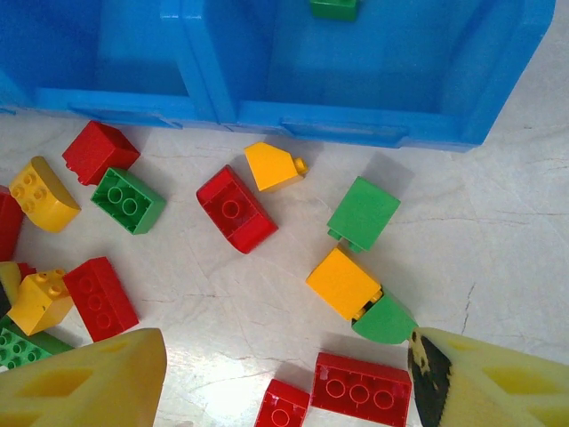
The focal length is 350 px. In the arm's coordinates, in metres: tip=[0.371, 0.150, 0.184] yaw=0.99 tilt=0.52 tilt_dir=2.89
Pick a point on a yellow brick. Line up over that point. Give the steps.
Yellow brick: pixel (36, 189)
Spot straight below the gripper: (322, 273)
Offset right in the picture ≈ -0.238 m
Offset up in the picture ≈ 0.064 m
Picture right, in the arm's axes = (cos(yaw), sin(yaw)) = (cos(0.99), sin(0.99)) = (0.549, 0.836)
Picture up, in the arm's axes = (-sin(yaw), cos(yaw)) = (-0.836, 0.549)
Move = offset right × picture right + offset up × picture up = -0.238 × (0.549, 0.836) + 0.064 × (-0.836, 0.549) = (-0.184, -0.164) m
Goal = tip + move = (0.371, 0.150) + (-0.184, -0.164) = (0.187, -0.014) m
Distance to move = √((-0.184)² + (-0.164)²) = 0.246 m
Lined up before moving (within 0.02 m)? 0.246 ≥ 0.02, so no
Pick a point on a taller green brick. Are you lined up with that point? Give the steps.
Taller green brick: pixel (340, 13)
Spot straight below the gripper: (322, 273)
Offset right in the picture ≈ 0.014 m
Offset up in the picture ≈ 0.181 m
Picture right, in the arm's axes = (cos(yaw), sin(yaw)) = (cos(0.99), sin(0.99)) = (0.549, 0.836)
Picture up, in the arm's axes = (-sin(yaw), cos(yaw)) = (-0.836, 0.549)
Move = offset right × picture right + offset up × picture up = 0.014 × (0.549, 0.836) + 0.181 × (-0.836, 0.549) = (-0.144, 0.111) m
Goal = tip + move = (0.371, 0.150) + (-0.144, 0.111) = (0.227, 0.261) m
Distance to move = √((-0.144)² + 0.111²) = 0.182 m
Lined up (within 0.02 m)? 0.182 ≥ 0.02, so no
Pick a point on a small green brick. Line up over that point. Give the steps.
Small green brick: pixel (121, 195)
Spot straight below the gripper: (322, 273)
Offset right in the picture ≈ -0.157 m
Offset up in the picture ≈ 0.056 m
Picture right, in the arm's axes = (cos(yaw), sin(yaw)) = (cos(0.99), sin(0.99)) = (0.549, 0.836)
Picture up, in the arm's axes = (-sin(yaw), cos(yaw)) = (-0.836, 0.549)
Move = offset right × picture right + offset up × picture up = -0.157 × (0.549, 0.836) + 0.056 × (-0.836, 0.549) = (-0.133, -0.101) m
Goal = tip + move = (0.371, 0.150) + (-0.133, -0.101) = (0.238, 0.049) m
Distance to move = √((-0.133)² + (-0.101)²) = 0.167 m
Lined up before moving (within 0.02 m)? 0.167 ≥ 0.02, so no
